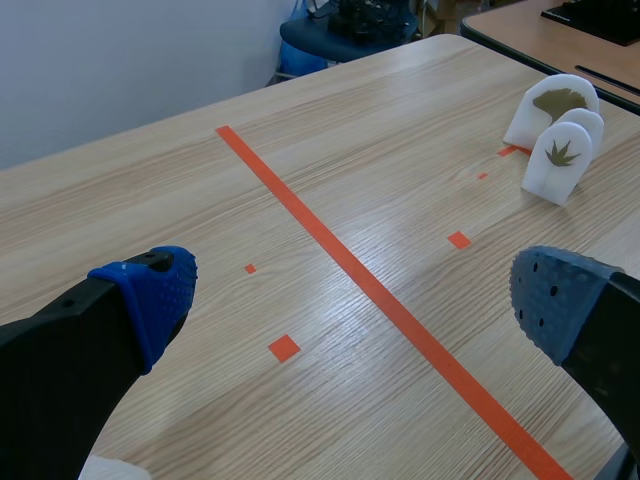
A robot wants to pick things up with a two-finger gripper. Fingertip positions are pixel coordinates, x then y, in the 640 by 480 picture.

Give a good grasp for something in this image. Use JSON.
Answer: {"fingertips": [[527, 150], [598, 151]]}

